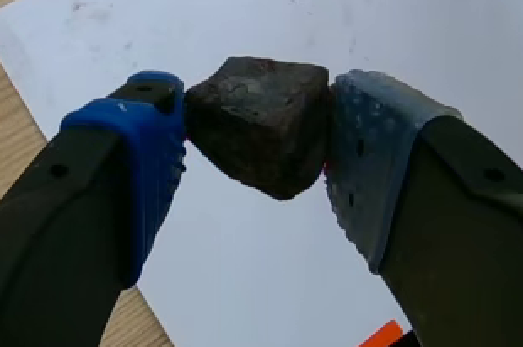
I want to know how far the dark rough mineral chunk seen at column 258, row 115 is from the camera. 134 millimetres
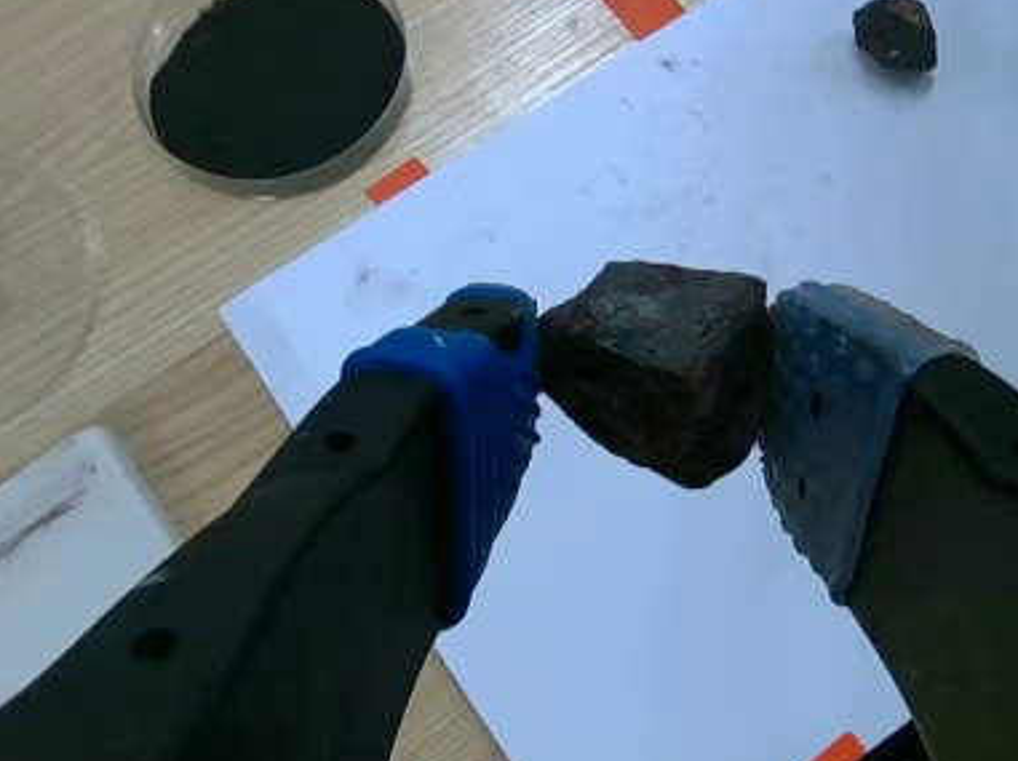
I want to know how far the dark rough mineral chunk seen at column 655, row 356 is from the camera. 134 millimetres
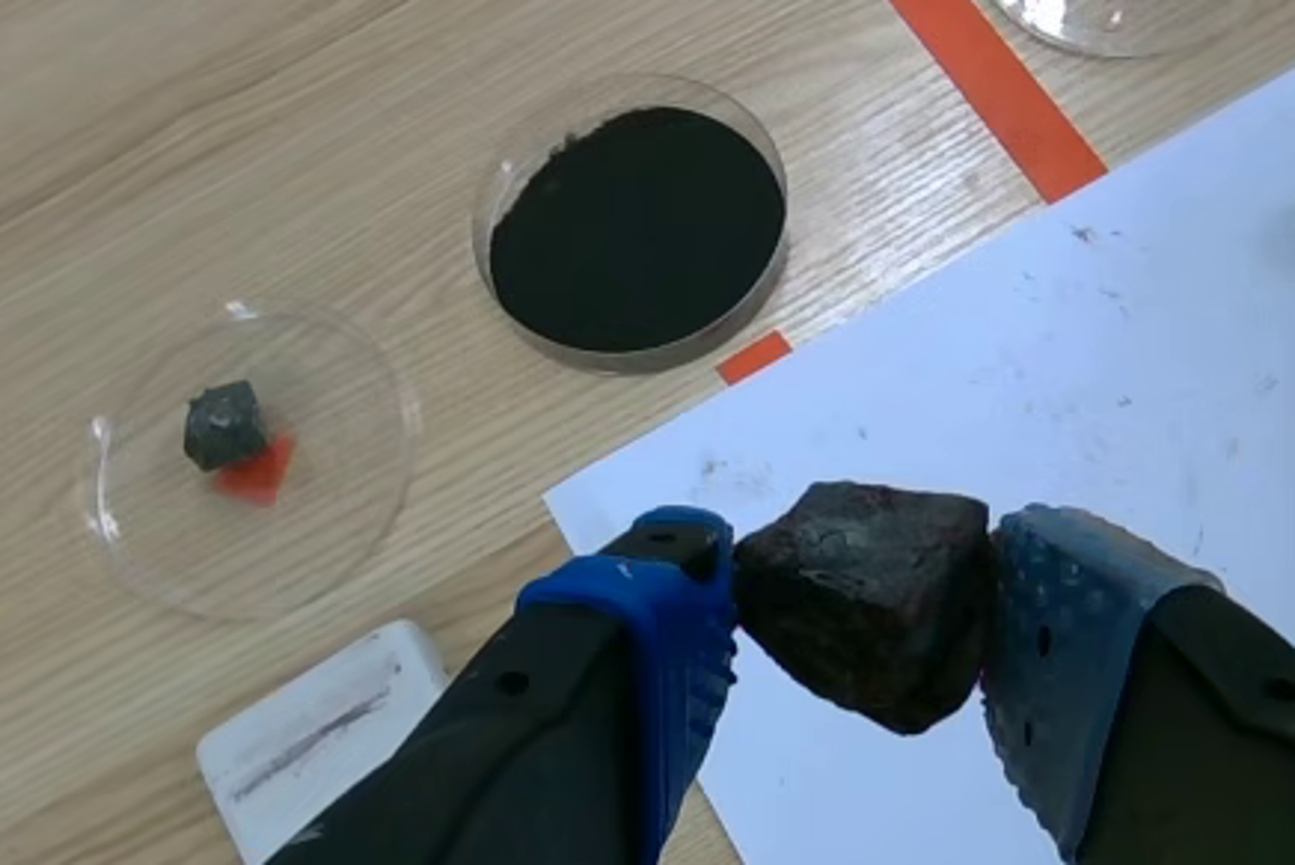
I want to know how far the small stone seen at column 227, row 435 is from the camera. 304 millimetres
